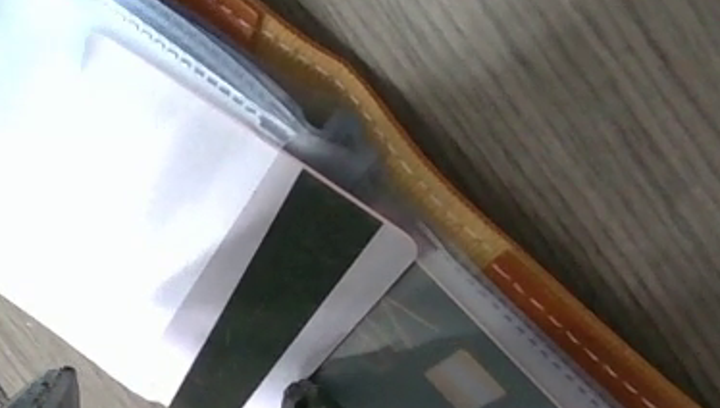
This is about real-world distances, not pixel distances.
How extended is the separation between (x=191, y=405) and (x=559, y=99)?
0.095 metres

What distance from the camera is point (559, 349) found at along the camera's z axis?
11.4cm

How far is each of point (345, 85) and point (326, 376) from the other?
49 millimetres

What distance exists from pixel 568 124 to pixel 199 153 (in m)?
0.049

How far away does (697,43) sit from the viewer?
0.091m

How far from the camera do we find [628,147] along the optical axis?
0.100 metres

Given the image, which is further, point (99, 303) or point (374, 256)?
point (99, 303)

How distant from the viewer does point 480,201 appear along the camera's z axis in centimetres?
11.5

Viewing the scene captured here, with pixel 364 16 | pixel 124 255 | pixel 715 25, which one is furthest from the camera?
pixel 124 255

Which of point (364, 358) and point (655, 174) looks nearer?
point (655, 174)

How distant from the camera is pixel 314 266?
12.4cm

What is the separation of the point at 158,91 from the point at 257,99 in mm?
15

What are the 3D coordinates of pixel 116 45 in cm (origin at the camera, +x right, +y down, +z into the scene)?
(-3.4, -2.2, 11.5)

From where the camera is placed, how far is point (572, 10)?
96 millimetres

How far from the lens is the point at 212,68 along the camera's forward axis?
112mm

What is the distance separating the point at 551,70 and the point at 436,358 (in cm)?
4.4

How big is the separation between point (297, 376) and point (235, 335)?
1.3cm

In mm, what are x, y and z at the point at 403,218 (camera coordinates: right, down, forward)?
(5, 2, 114)

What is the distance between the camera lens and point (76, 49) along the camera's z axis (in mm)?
118

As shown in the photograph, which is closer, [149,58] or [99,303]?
[149,58]

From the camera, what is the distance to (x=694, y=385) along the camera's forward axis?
0.364 feet

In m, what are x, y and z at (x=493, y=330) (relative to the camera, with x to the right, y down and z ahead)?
(0.017, 0.017, 0.116)

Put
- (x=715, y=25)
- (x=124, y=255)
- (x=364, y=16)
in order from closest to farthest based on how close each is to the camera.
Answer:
(x=715, y=25), (x=364, y=16), (x=124, y=255)
